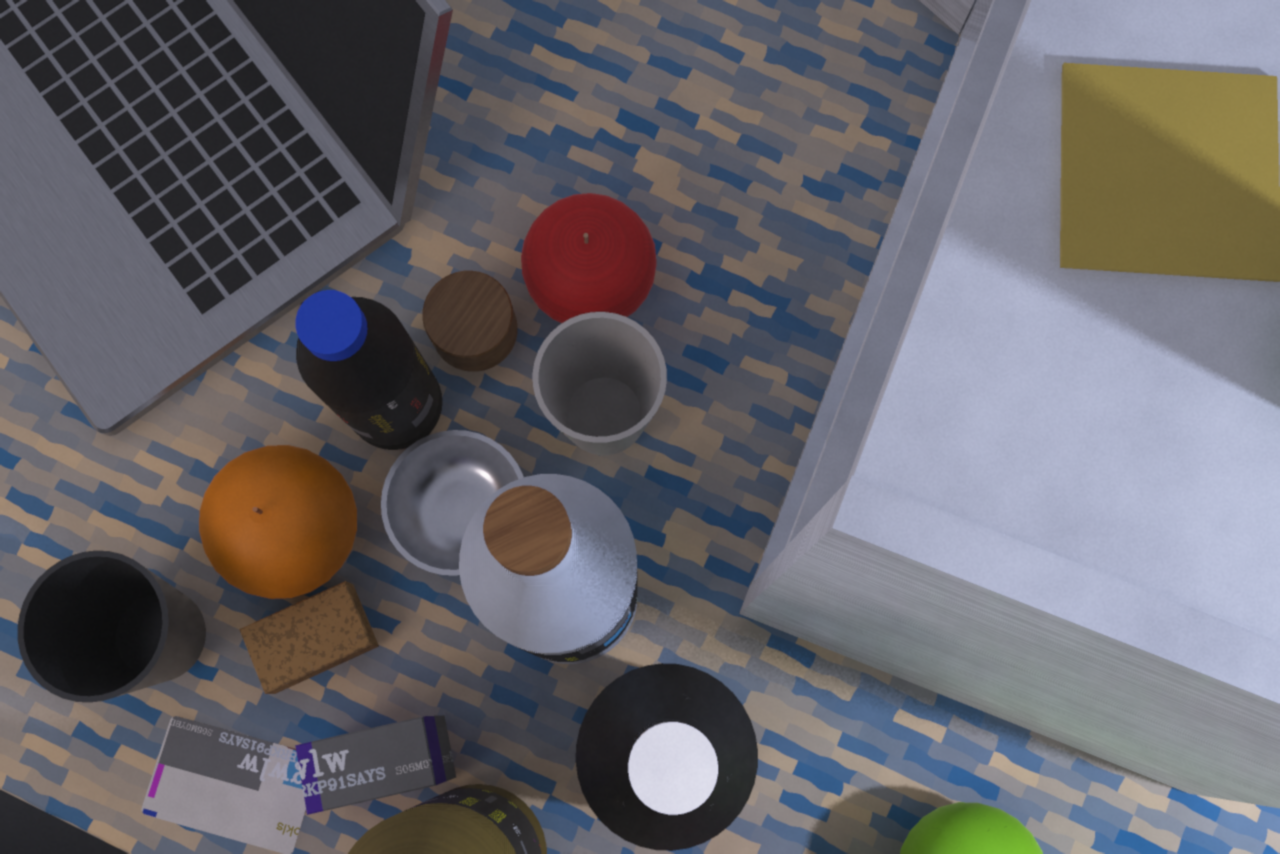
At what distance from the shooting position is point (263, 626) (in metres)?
0.752

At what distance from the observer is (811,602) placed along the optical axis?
592 millimetres

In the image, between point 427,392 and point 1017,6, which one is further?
point 427,392

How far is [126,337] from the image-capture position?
2.606ft

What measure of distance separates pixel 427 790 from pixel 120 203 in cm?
38.0

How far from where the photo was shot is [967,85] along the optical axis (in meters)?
0.623

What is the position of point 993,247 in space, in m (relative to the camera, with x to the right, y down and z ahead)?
(0.105, -0.054, 0.416)

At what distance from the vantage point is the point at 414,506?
2.561ft

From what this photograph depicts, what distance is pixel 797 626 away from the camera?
716mm

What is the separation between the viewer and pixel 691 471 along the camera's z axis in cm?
79.1

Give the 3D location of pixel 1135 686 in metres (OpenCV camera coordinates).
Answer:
(0.164, 0.086, 0.463)

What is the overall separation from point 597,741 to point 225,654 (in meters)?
0.299

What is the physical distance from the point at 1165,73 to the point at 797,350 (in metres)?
0.392

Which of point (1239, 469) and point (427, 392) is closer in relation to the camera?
point (1239, 469)

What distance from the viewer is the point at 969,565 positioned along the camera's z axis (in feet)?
1.303

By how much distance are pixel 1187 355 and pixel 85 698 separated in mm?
525

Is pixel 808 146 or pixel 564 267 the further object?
pixel 808 146

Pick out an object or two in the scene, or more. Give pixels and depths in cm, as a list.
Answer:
- bowl (441, 494): 78.5 cm
- laptop (198, 173): 81.2 cm
